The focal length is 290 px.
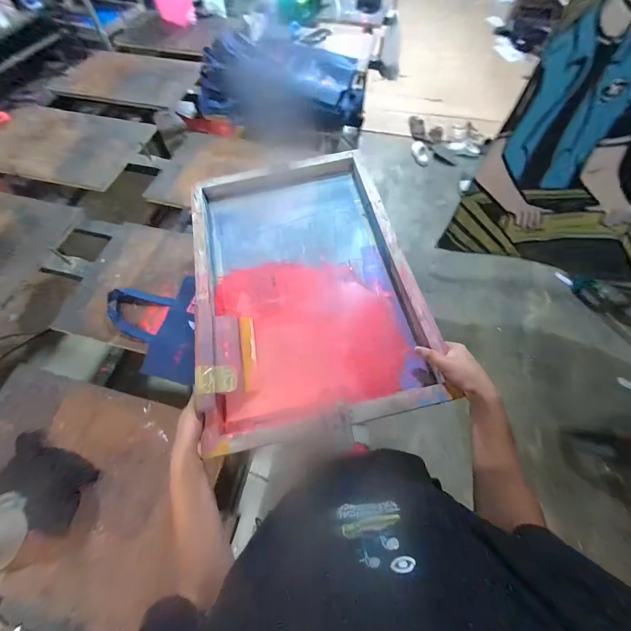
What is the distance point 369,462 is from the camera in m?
0.43

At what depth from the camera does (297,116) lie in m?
1.34

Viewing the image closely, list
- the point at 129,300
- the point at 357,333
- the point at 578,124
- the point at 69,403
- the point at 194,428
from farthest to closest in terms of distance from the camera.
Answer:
1. the point at 578,124
2. the point at 129,300
3. the point at 69,403
4. the point at 357,333
5. the point at 194,428

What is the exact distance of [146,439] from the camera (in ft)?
2.19

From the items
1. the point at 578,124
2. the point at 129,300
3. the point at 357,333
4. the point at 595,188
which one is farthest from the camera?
the point at 595,188

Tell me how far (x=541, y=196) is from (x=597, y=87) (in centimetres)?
41.1

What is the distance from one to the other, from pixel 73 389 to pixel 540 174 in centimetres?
189.8

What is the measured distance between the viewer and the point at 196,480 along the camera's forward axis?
1.465 feet

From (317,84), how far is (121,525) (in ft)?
5.27

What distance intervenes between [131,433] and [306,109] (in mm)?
1419

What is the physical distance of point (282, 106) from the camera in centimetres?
133.2

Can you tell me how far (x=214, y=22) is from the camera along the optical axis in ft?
6.03

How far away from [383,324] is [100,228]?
1.20m

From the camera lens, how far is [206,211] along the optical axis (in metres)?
0.74

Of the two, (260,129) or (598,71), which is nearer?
(598,71)

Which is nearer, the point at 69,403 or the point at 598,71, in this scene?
the point at 69,403

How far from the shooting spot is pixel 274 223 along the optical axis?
29.45 inches

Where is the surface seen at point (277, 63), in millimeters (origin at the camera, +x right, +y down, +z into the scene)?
(-165, -1082, 1231)

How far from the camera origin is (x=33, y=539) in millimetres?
590

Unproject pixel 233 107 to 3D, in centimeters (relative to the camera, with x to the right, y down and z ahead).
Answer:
(-38.9, -98.2, 135.3)

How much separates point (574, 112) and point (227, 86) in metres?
1.41

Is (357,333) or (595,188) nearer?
(357,333)

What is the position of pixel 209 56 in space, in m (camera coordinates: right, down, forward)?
(-0.448, -1.093, 1.213)
